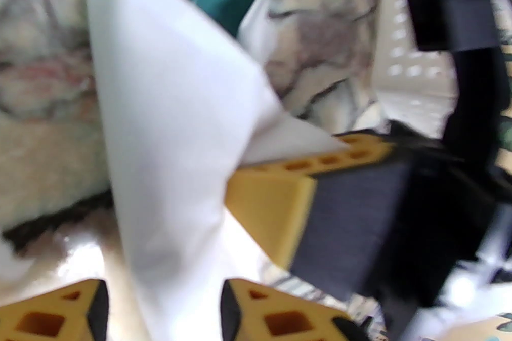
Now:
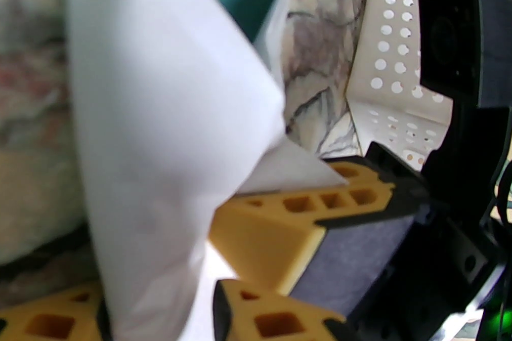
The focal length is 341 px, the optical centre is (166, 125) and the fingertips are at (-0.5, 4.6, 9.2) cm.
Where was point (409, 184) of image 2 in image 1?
[408, 141]
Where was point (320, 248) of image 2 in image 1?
[315, 199]
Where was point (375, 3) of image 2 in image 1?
out of view
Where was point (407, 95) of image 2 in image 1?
[424, 77]
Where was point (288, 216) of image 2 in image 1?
[284, 173]
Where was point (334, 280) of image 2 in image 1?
[339, 234]
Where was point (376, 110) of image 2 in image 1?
[398, 96]
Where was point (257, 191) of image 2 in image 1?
[264, 160]
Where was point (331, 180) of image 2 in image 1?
[332, 145]
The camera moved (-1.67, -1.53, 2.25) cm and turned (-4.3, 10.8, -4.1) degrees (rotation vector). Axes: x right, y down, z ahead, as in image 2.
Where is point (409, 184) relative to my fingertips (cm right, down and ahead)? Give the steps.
In image 1: (408, 141)
Lens distortion: too large to triangulate
Estimated depth ≈ 9.3 cm
Right of the camera ≈ 8.5 cm
Down from the camera ≈ 2.1 cm
Offset = (right, down, depth) - fingertips = (8.5, 2.1, 9.3) - (-0.5, 4.6, 9.2) = (9.0, -2.5, 0.1) cm
Would closing now pinch that exact spot? no
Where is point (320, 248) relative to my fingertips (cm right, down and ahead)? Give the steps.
In image 1: (315, 199)
Lens distortion: too large to triangulate
Estimated depth ≈ 8.1 cm
Right of the camera ≈ 4.2 cm
Down from the camera ≈ 3.4 cm
Offset = (right, down, depth) - fingertips = (4.2, 3.4, 8.1) - (-0.5, 4.6, 9.2) = (4.7, -1.2, -1.1) cm
Would closing now pinch that exact spot? maybe
